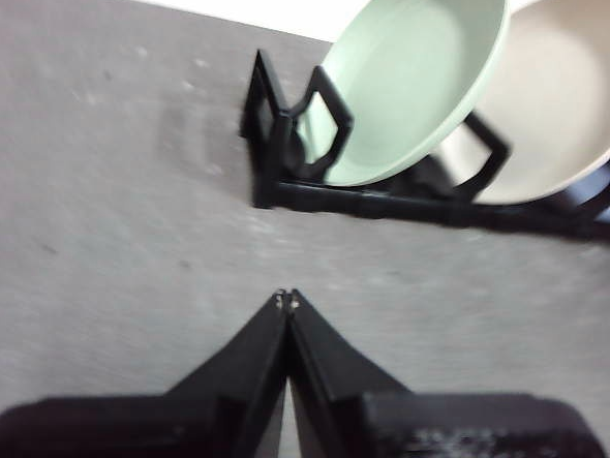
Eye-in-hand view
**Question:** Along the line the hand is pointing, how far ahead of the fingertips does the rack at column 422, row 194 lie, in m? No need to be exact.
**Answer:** 0.28 m

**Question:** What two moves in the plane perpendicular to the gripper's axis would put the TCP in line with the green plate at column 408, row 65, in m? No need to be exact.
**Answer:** right 0.10 m, then up 0.05 m

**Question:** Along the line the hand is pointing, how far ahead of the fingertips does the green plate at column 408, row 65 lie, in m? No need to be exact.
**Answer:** 0.28 m

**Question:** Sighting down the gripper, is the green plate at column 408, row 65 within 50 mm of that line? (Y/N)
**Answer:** N

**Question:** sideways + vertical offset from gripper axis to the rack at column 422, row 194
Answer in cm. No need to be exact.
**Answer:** right 12 cm, then down 6 cm

